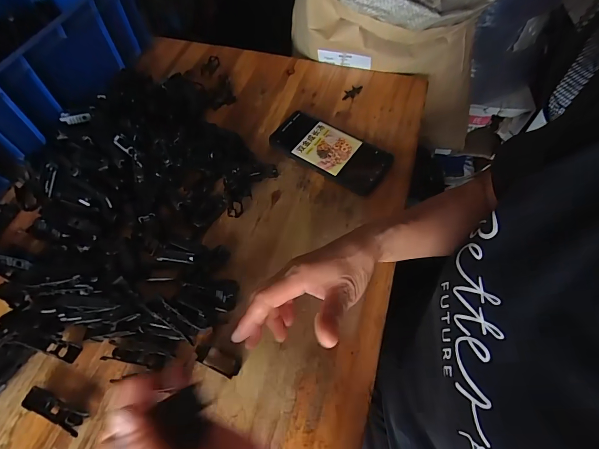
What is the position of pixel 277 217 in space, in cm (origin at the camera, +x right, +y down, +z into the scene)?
(-2.8, -0.9, 44.3)

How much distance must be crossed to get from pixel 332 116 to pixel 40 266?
1.422 feet

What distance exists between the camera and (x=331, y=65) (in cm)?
60.8

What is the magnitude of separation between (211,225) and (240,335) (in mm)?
182

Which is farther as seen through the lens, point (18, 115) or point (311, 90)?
point (311, 90)

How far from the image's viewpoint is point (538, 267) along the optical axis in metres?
0.209

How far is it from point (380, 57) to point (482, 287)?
18.36 inches

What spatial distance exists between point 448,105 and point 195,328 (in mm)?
629

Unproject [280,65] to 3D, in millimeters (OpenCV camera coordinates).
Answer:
(-33, -277, 601)

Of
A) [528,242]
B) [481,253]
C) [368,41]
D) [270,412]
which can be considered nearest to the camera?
[528,242]

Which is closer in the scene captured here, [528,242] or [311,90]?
[528,242]

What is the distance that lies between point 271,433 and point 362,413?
87 mm

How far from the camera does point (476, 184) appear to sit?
37.7 cm

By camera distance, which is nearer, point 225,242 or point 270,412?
point 270,412

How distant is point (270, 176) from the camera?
474 millimetres

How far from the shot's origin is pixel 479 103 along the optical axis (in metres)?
0.887

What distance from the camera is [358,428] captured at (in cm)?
32.0

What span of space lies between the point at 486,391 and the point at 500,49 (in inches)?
33.23

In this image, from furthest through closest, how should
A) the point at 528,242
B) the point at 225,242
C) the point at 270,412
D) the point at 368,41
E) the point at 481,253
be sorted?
the point at 368,41, the point at 225,242, the point at 270,412, the point at 481,253, the point at 528,242

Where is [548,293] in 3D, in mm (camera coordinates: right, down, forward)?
(144, 40, 200)

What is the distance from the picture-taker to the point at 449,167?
119.8 centimetres

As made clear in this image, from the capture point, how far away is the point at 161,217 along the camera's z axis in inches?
17.43

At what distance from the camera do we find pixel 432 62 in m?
0.594
